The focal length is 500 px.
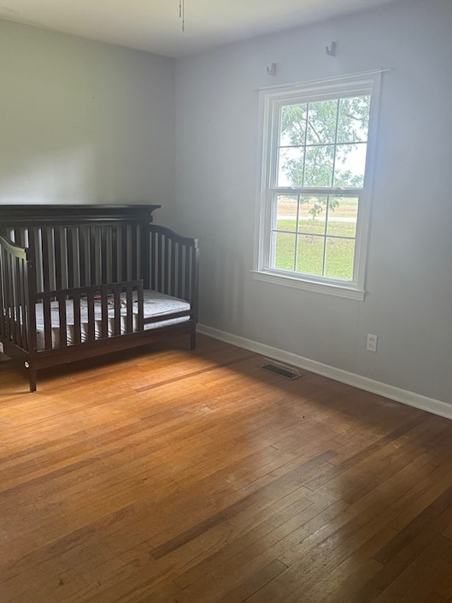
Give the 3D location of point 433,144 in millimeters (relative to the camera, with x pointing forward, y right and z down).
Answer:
(2874, 1213, -914)

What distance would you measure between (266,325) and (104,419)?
1.63 metres

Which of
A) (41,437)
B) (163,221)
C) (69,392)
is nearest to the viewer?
(41,437)

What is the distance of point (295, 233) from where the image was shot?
375 centimetres

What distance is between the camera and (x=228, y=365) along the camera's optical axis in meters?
3.79

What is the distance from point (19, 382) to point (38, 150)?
67.9 inches

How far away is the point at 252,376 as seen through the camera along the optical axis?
358 centimetres

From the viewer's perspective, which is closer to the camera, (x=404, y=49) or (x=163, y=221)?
(x=404, y=49)

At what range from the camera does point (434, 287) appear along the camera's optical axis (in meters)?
2.98

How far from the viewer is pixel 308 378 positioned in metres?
3.56

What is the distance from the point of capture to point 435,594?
1686mm

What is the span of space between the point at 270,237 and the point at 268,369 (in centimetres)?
104

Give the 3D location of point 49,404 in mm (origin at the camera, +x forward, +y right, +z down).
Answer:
(3043, -1063, 623)

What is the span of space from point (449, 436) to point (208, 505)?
1.45 meters

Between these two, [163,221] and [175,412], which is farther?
[163,221]

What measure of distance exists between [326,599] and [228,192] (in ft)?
10.4

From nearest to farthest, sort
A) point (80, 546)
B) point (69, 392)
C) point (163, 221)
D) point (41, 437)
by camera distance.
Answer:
point (80, 546)
point (41, 437)
point (69, 392)
point (163, 221)

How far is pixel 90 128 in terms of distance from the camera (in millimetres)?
4030

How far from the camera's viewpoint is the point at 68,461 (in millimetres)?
2431

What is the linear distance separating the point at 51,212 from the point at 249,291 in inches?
65.3

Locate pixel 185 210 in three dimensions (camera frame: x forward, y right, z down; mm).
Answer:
(4622, -373, -844)

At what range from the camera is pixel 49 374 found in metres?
3.52
